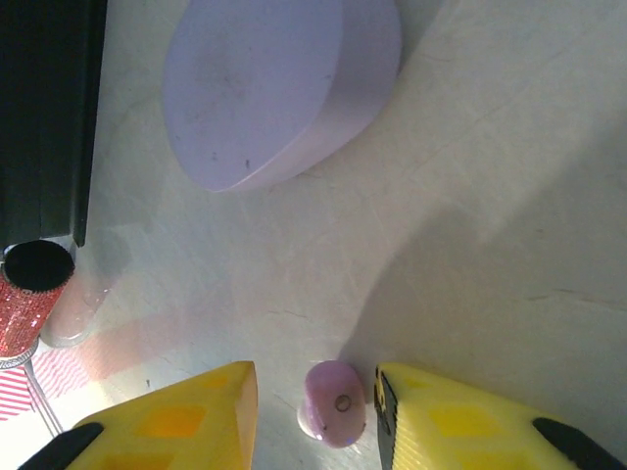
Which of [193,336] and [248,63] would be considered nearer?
[248,63]

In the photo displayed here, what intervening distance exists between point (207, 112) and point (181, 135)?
1.3 centimetres

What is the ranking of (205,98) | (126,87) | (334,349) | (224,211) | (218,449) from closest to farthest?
(218,449) < (205,98) < (334,349) < (224,211) < (126,87)

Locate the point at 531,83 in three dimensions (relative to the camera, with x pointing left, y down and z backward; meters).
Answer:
(-0.037, -0.025, -0.063)

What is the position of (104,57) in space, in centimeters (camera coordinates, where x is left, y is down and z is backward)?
(9.0, -7.9, -16.8)

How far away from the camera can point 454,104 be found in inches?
2.83

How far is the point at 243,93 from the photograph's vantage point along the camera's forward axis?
0.235 feet

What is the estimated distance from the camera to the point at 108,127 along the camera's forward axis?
0.590 feet

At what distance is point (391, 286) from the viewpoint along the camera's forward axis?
9.0 cm

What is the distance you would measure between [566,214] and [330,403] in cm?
6.6

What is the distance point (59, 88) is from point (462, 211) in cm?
17.8

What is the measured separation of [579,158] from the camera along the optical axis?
0.061 metres

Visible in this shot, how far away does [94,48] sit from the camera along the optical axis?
0.165 metres

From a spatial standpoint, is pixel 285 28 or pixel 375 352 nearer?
pixel 285 28

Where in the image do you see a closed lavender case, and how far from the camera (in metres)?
(285, 88), 0.065 metres

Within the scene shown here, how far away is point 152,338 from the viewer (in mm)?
194

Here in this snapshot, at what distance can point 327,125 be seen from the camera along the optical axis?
0.225 ft

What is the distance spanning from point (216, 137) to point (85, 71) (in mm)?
129

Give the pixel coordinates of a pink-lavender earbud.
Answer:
(333, 401)
